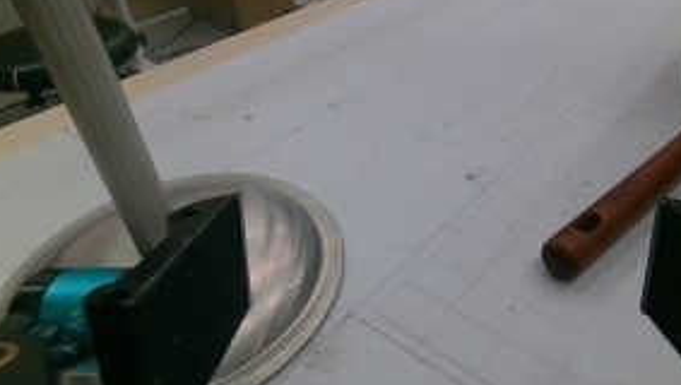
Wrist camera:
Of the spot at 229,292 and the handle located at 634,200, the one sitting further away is the handle located at 634,200.
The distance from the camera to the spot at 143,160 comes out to 20.1 centimeters.
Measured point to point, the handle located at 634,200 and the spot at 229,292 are 19.4 centimeters apart.
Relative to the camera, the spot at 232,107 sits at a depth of 36.6 centimeters.
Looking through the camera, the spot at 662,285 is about 8.9 centimeters away.
